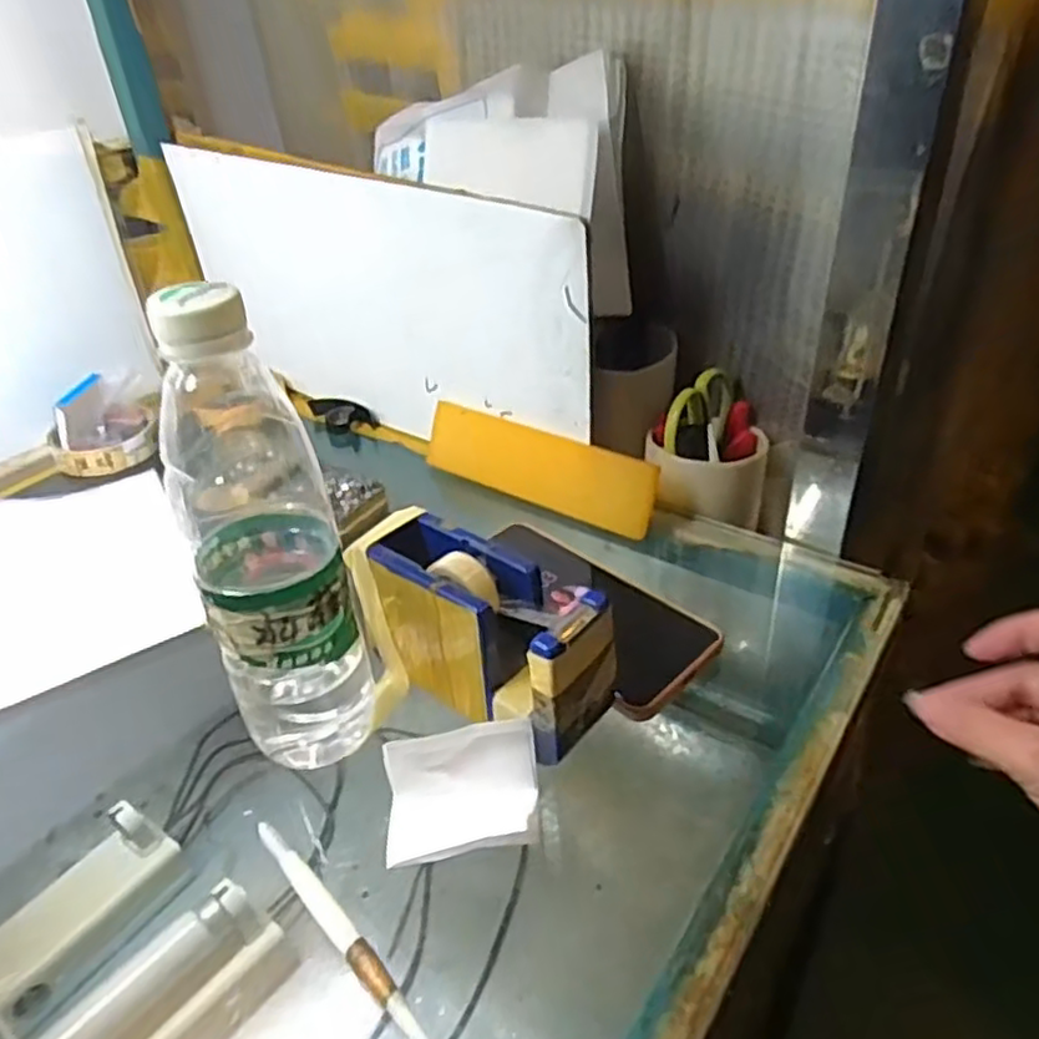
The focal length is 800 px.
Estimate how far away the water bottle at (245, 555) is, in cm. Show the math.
Endpoints: (183, 283), (332, 765)
Physical size ~ 22.0 cm
Size in pixels = sqrt((332 - 183)**2 + (765 - 283)**2) = 505 px
Depth = focal length * physical size / size in pixels = 800 * 22.0 / 505 = 34.9 cm
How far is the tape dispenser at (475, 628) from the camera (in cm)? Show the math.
Endpoints: (365, 626), (613, 626)
Physical size ~ 12.1 cm
Size in pixels = 613 - 365 = 248 px
Depth = focal length * physical size / size in pixels = 800 * 12.1 / 248 = 39.0 cm
